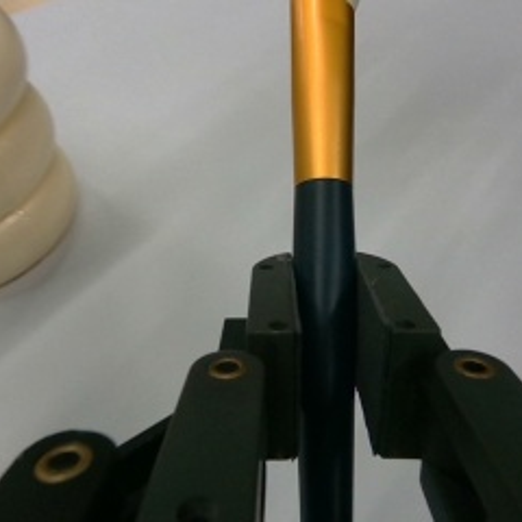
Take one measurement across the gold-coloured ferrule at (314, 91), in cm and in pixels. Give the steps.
Real span: about 1.3 cm
Edges: (292, 91), (353, 91)
Span in the image = 353 - 292 = 61 px
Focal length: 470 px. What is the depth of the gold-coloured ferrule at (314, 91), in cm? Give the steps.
Distance = focal length * real span / span in the image = 470 * 1.3 / 61 = 10.0 cm
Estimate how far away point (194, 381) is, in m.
0.067
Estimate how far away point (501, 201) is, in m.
0.259
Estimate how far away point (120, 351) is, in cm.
19.2
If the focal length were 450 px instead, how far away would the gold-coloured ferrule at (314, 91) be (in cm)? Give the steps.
Distance = focal length * real span / span in the image = 450 * 1.3 / 61 = 9.6 cm
